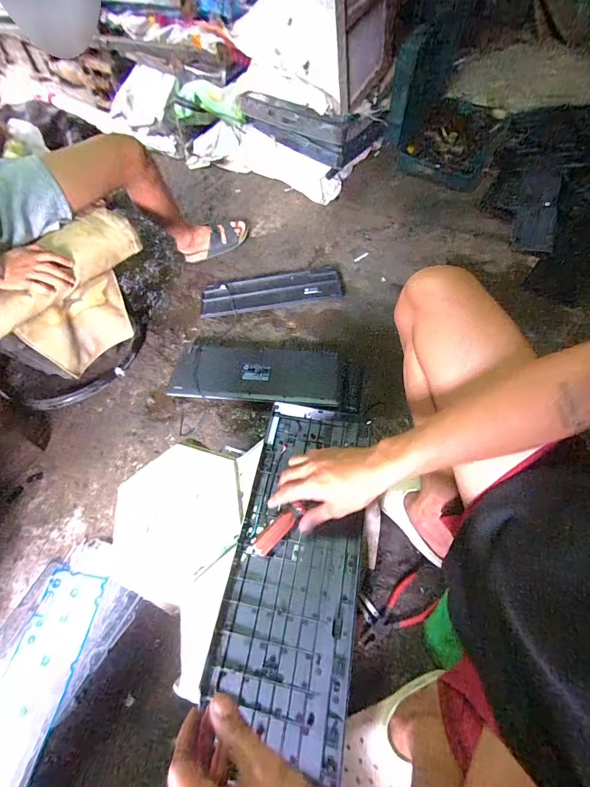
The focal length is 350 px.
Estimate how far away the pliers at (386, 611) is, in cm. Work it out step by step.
Edges: (359, 635), (439, 600)
True size parallel to the image plane ~ 15.8 cm
Size in the image = sqrt((439 - 359)**2 + (635 - 600)**2) = 87 px
Distance = focal length * true size / size in the image = 350 * 15.8 / 87 = 63.6 cm
